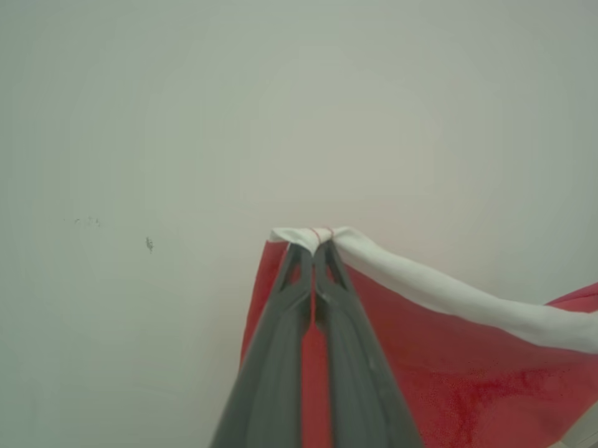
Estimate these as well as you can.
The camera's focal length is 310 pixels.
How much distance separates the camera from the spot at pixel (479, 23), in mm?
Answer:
Around 264 mm.
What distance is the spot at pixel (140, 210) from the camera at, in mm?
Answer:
It's roughly 191 mm from the lens.
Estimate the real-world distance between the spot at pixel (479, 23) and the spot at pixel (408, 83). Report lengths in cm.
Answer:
It's about 9.7 cm.
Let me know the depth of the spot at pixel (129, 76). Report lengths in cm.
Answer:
About 17.6 cm.
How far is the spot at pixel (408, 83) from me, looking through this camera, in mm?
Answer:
The spot at pixel (408, 83) sits about 246 mm away.
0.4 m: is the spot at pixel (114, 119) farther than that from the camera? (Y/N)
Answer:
N
